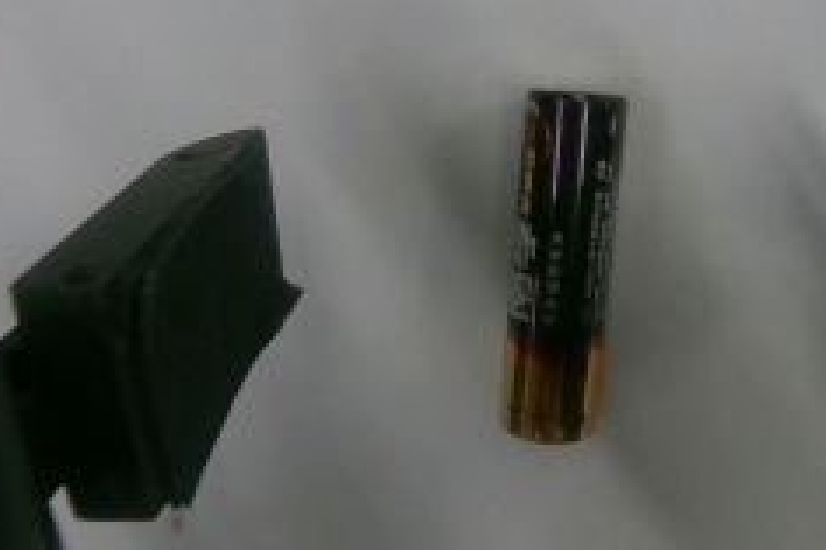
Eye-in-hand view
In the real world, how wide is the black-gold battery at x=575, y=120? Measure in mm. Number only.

13

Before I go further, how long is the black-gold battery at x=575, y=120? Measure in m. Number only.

0.05

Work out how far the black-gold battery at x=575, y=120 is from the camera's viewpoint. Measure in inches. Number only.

4

